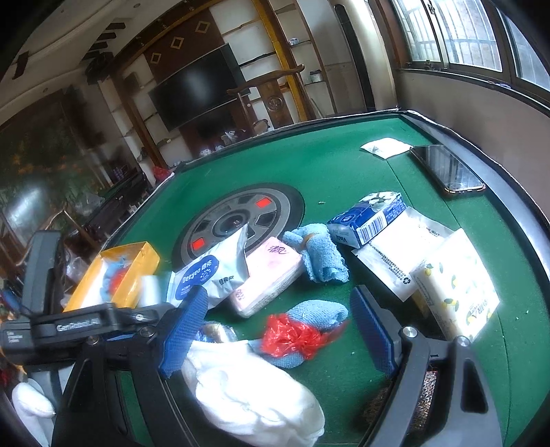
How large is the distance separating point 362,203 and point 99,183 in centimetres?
371.8

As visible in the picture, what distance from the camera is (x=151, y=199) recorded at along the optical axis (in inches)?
24.44

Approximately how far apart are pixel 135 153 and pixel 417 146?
3.486 metres

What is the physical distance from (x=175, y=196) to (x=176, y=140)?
8.341 ft

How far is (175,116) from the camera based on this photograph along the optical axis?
7.102 ft

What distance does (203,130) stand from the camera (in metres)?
2.363

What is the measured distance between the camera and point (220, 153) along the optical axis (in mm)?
671

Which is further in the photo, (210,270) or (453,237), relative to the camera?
(210,270)

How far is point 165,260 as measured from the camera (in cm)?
31.8

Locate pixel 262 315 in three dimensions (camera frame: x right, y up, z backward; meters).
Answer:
(-0.013, -0.077, -0.186)

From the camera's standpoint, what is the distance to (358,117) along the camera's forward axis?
0.514 m

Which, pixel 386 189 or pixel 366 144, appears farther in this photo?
pixel 366 144

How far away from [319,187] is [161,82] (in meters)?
2.777

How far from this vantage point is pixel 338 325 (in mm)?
139

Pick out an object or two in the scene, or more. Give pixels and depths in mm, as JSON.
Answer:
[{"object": "red plastic bag", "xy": [292, 335], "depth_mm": 131}]

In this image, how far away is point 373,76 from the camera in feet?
4.347

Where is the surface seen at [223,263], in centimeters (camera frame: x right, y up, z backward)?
(-5.0, -2.9, -19.7)

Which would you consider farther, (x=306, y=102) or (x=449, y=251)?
(x=306, y=102)
